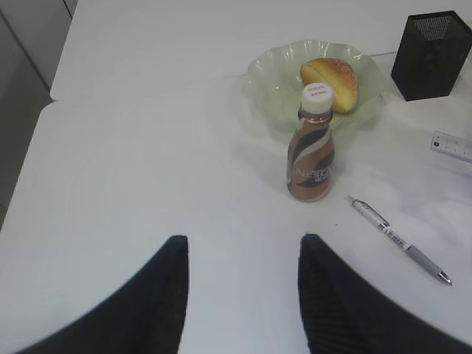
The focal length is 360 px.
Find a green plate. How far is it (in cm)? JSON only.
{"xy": [273, 88], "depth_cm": 61.3}
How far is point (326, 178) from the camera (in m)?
0.45
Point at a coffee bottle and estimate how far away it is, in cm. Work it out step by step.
Location: (310, 158)
Opposite edges: (291, 141), (333, 143)
Size in the image = √((333 - 291)² + (143 - 141)²) = 42 px
Real size ≈ 4.8 cm
Depth = focal length × real size / size in the image = 360 × 4.8 / 42 = 41.1 cm
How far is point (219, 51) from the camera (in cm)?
72.3
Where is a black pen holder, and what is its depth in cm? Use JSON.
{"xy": [436, 52], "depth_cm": 51.6}
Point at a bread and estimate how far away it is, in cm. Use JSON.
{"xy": [330, 77], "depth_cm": 55.1}
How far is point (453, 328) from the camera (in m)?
0.37
